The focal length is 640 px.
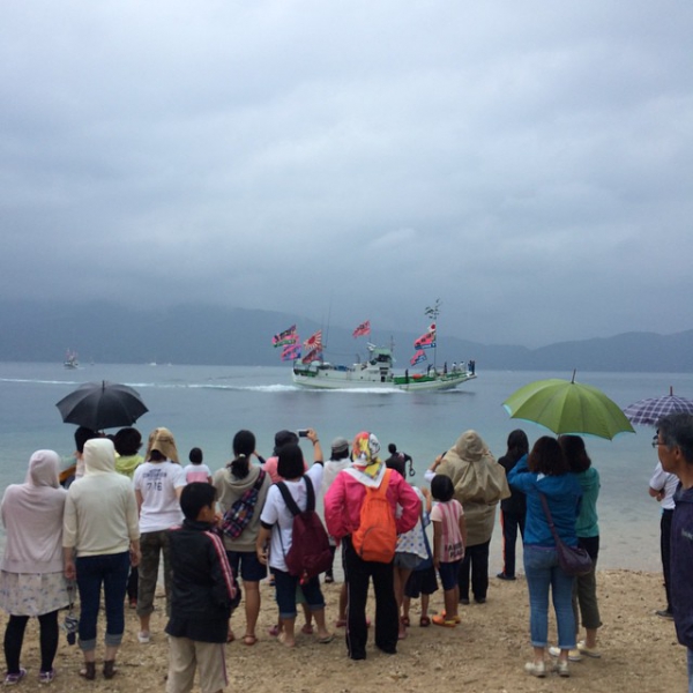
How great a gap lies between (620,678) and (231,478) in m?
3.21

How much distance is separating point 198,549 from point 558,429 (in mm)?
2580

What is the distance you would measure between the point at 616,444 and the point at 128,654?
25316 millimetres

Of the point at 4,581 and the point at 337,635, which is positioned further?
the point at 337,635

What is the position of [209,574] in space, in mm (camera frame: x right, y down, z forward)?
(-748, 1247, 3496)

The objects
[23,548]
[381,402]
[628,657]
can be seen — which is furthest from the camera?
[381,402]

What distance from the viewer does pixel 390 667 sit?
4652 mm

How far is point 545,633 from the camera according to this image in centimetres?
453

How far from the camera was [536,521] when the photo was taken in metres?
4.46

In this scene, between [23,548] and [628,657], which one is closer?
[23,548]

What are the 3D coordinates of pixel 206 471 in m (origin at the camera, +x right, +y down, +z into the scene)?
(-1.33, 1.19, 6.08)

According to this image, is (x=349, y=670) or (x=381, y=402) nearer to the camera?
(x=349, y=670)

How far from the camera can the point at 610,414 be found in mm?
4695

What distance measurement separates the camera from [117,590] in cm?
437

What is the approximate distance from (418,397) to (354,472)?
215ft

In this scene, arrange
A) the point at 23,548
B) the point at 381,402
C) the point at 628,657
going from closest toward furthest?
the point at 23,548 → the point at 628,657 → the point at 381,402

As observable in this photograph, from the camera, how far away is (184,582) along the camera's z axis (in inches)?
139

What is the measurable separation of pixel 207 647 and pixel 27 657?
7.09ft

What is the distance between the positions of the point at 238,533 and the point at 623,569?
18.9 ft

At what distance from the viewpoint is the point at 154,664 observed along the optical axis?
4.73 metres

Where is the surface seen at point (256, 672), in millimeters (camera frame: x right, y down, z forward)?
(-642, 2341, 4590)

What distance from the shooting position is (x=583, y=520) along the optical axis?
485 centimetres

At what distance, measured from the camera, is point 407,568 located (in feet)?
16.9
